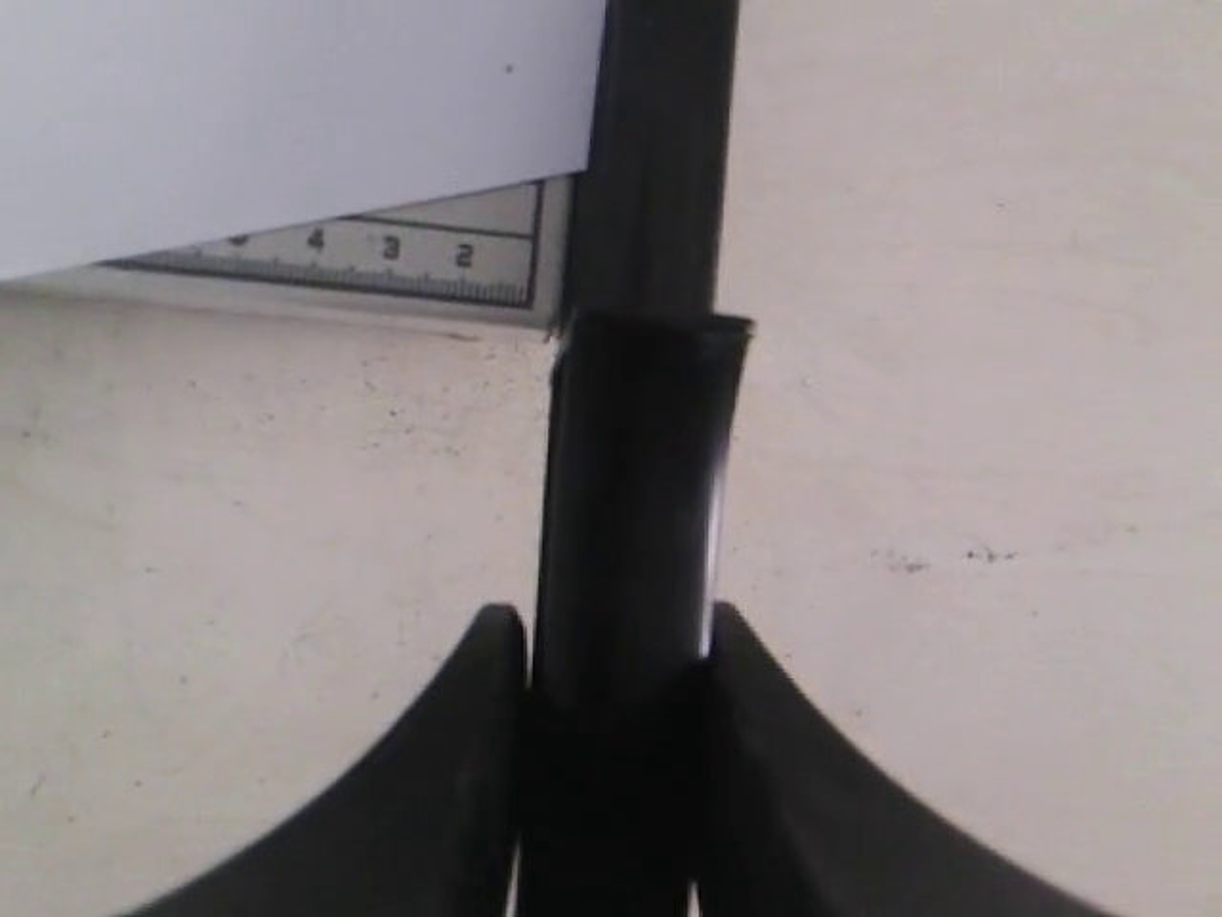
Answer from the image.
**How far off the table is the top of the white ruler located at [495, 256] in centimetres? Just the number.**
3.9

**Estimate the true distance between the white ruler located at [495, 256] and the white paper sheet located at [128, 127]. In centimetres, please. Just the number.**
5.3

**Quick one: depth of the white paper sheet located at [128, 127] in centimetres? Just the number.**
13.0

